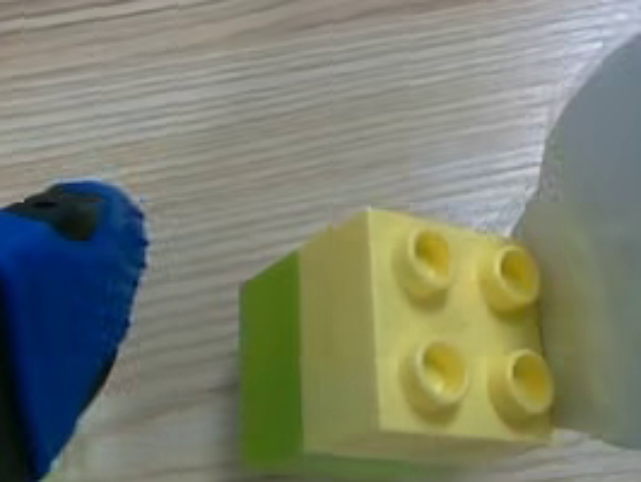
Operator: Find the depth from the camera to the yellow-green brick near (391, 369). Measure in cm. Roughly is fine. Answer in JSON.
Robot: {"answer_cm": 12}
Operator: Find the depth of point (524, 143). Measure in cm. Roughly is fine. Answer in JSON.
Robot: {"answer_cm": 19}
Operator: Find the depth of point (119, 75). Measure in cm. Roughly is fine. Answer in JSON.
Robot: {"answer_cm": 21}
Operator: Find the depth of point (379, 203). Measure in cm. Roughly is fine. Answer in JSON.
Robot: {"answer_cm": 19}
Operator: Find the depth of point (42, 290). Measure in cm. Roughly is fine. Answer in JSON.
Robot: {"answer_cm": 11}
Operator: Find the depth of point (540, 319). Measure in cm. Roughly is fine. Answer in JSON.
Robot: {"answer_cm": 13}
